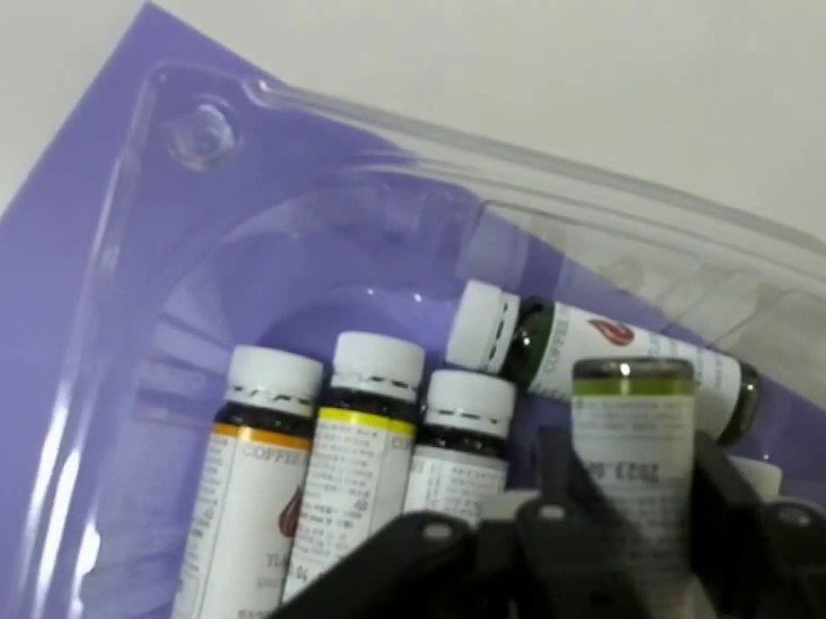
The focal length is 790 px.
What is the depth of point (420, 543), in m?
0.116
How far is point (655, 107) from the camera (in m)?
0.227
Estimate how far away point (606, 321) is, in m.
0.200
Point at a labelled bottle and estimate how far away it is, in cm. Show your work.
Location: (260, 434)
Endpoints: (195, 506), (295, 528)
Span in the image = √((295 − 195)² + (528 − 506)²) = 102 px
True span ≈ 2.3 cm
Distance from the camera = focal length × true span / span in the image = 790 × 2.3 / 102 = 17.8 cm
